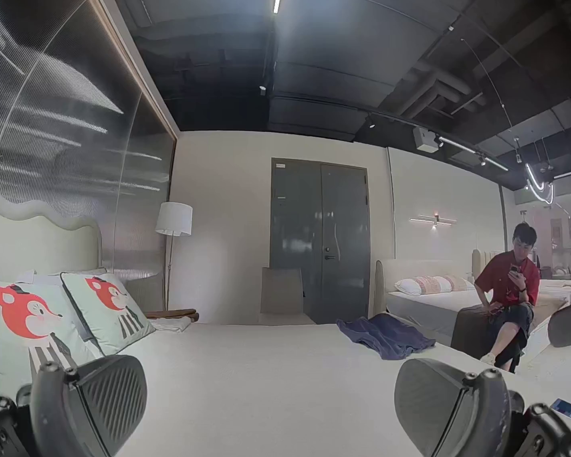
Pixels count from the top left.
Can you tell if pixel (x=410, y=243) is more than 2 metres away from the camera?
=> yes
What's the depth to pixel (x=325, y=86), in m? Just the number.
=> 2.24
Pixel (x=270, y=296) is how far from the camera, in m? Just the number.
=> 1.93
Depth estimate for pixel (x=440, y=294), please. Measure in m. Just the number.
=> 2.39
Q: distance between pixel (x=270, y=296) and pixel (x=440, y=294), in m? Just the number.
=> 2.17
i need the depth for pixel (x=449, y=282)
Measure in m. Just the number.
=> 2.70
